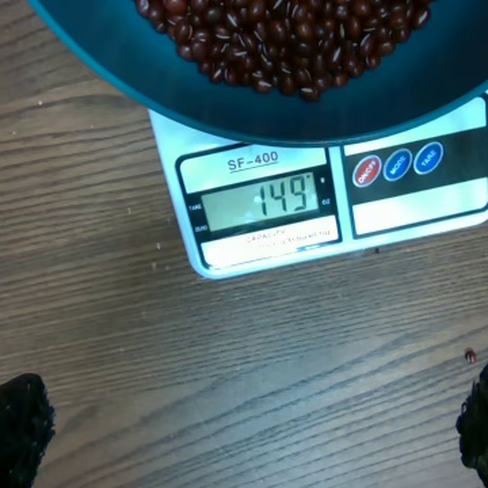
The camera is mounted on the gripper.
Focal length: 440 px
Along the tool's pointing axis, how far past the tip is the blue bowl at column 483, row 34? around 8.1 centimeters
Could you tell me how far to the left or right the display is from the fingers? right 0.7 centimeters
Looking through the wrist camera, do I go up or down to face the blue bowl head-on? up
How far above or below the gripper's pointing line does the display sit in the in-hand camera? up 0.2 centimeters
to reach the blue bowl do the jaws go right? Yes or no? yes
How much approach distance remains between the fingertips and the display? around 12.3 centimeters
